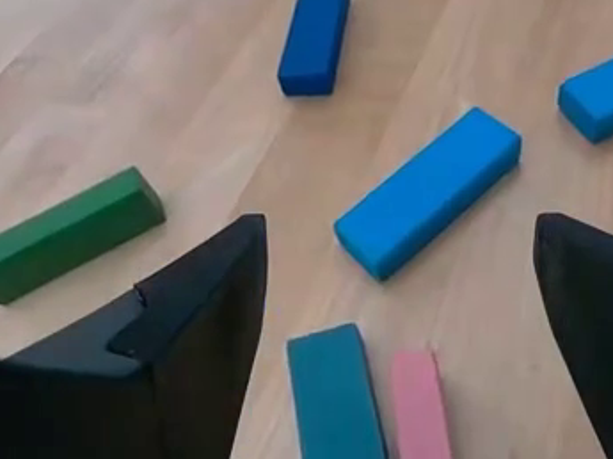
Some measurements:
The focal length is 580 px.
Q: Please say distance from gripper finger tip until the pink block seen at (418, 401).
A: around 7.2 centimetres
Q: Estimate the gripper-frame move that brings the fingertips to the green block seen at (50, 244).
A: 12.4 centimetres left, 5.7 centimetres down, 10.1 centimetres forward
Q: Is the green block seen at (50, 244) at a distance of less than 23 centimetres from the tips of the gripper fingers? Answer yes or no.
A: yes
